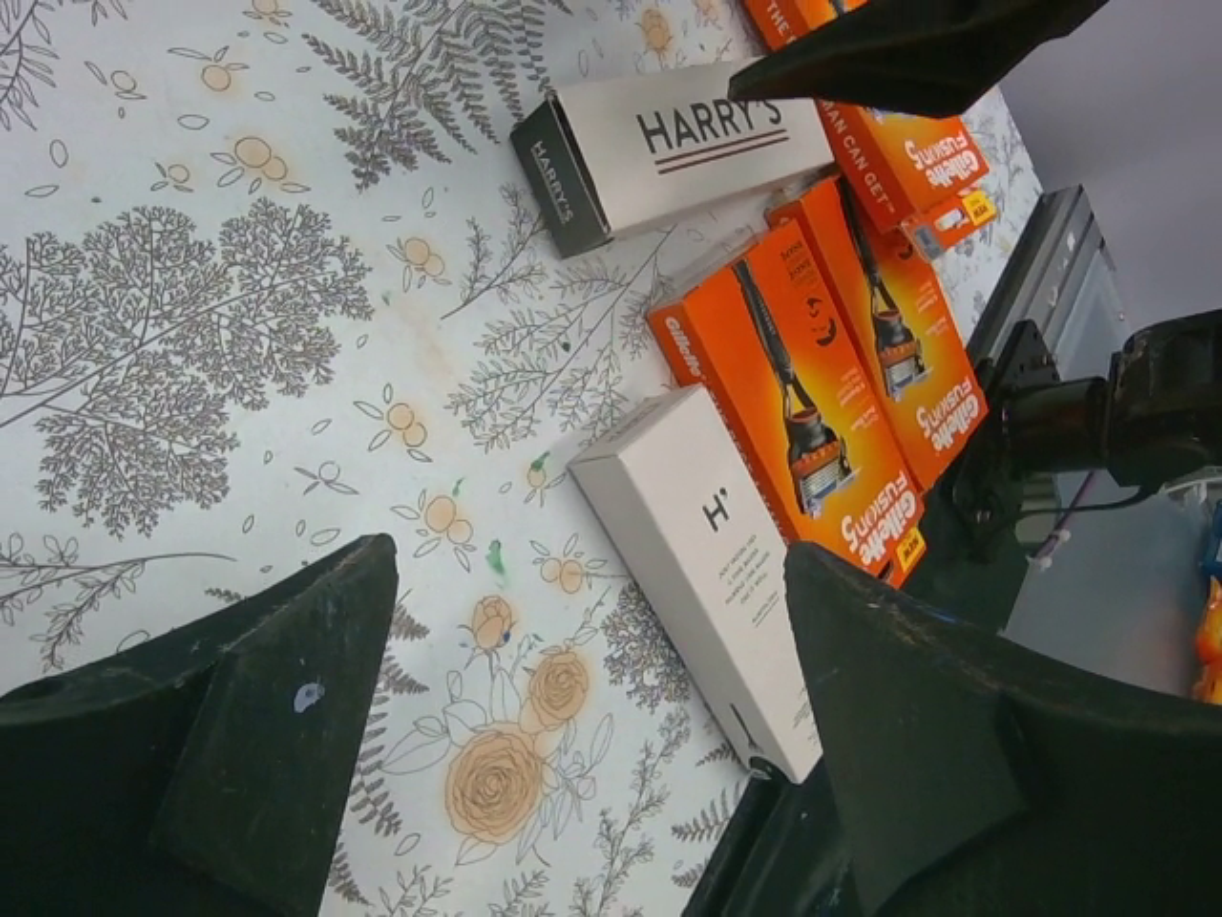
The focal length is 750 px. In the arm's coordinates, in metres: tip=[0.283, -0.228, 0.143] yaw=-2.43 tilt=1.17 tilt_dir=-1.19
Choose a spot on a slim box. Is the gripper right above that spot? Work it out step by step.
Slim box: at (625, 153)
Going straight down, the gripper lands at: (362, 572)
Offset right in the image ≈ 0.078 m
Offset up in the image ≈ 0.161 m
Image right, in the arm's axes = (cos(yaw), sin(yaw)) = (cos(-2.43), sin(-2.43)) = (-0.757, -0.653)
Image up, in the arm's axes = (-sin(yaw), cos(yaw)) = (0.653, -0.757)
Move = offset right × image right + offset up × image up = 0.078 × (-0.757, -0.653) + 0.161 × (0.653, -0.757) = (0.046, -0.173) m
Target = tip + move = (0.283, -0.228) + (0.046, -0.173) = (0.329, -0.401) m
Distance to move = √(0.046² + (-0.173)²) = 0.179 m
Lined up (within 0.02 m)? 0.179 ≥ 0.02, so no
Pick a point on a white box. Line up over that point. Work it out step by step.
White box: at (676, 501)
Going straight down, the gripper lands at: (362, 572)
Offset right in the image ≈ 0.108 m
Offset up in the image ≈ 0.029 m
Image right, in the arm's axes = (cos(yaw), sin(yaw)) = (cos(-2.43), sin(-2.43)) = (-0.757, -0.653)
Image up, in the arm's axes = (-sin(yaw), cos(yaw)) = (0.653, -0.757)
Move = offset right × image right + offset up × image up = 0.108 × (-0.757, -0.653) + 0.029 × (0.653, -0.757) = (-0.063, -0.092) m
Target = tip + move = (0.283, -0.228) + (-0.063, -0.092) = (0.220, -0.320) m
Distance to move = √((-0.063)² + (-0.092)²) = 0.112 m
Lined up to begin with (within 0.02 m)? 0.112 ≥ 0.02, so no
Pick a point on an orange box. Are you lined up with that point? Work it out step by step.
Orange box: at (888, 295)
Going straight down, the gripper lands at: (362, 572)
Offset right in the image ≈ 0.279 m
Offset up in the image ≈ 0.160 m
Image right, in the arm's axes = (cos(yaw), sin(yaw)) = (cos(-2.43), sin(-2.43)) = (-0.757, -0.653)
Image up, in the arm's axes = (-sin(yaw), cos(yaw)) = (0.653, -0.757)
Move = offset right × image right + offset up × image up = 0.279 × (-0.757, -0.653) + 0.160 × (0.653, -0.757) = (-0.107, -0.303) m
Target = tip + move = (0.283, -0.228) + (-0.107, -0.303) = (0.176, -0.531) m
Distance to move = √((-0.107)² + (-0.303)²) = 0.321 m
Lined up (within 0.02 m)? 0.321 ≥ 0.02, so no
